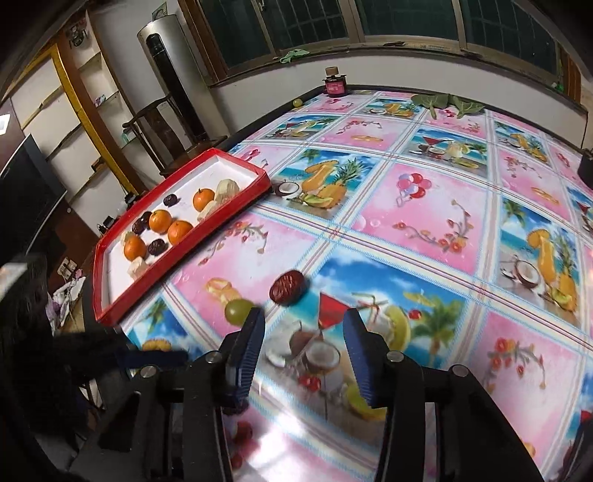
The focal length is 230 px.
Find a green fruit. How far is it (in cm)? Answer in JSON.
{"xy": [238, 310], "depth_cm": 16.9}
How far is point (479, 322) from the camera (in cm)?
12.8
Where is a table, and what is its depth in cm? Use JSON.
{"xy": [426, 200], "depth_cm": 21.1}
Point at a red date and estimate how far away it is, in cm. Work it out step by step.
Location: (287, 286)
Opposite edges: (275, 303), (302, 273)
Span in pixels = √((302 - 275)² + (303 - 273)²) = 40 px
True span ≈ 3.2 cm
Distance from the camera = focal length · true span / span in pixels = 230 · 3.2 / 40 = 18.4 cm
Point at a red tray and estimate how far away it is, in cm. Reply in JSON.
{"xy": [156, 274], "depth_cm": 22.7}
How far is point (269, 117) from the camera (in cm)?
52.1
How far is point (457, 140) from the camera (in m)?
0.270
